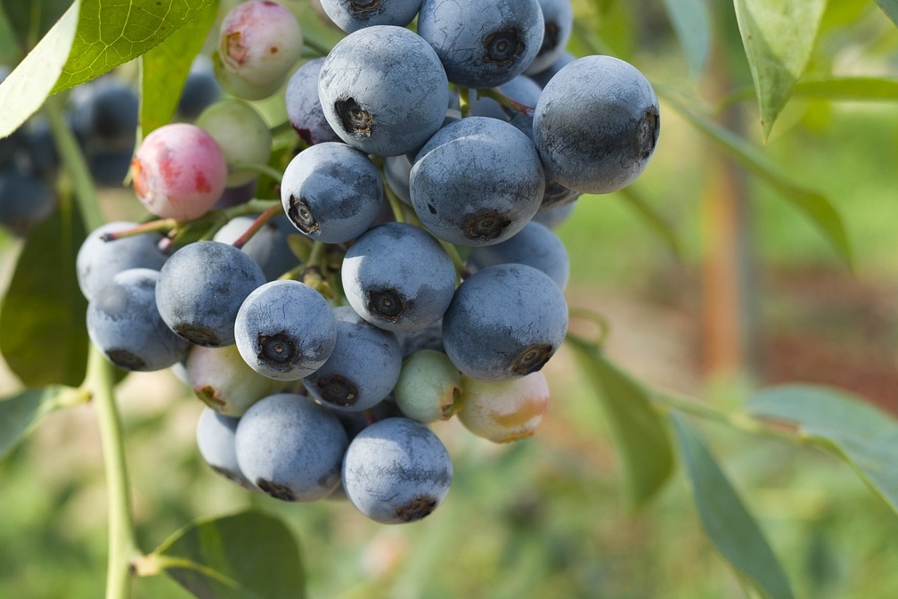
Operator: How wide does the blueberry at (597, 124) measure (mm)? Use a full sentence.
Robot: Side to side, the width of the blueberry at (597, 124) is about 15 mm.
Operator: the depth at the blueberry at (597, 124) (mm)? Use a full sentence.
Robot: The camera sees the blueberry at (597, 124) at a depth of 157 mm.
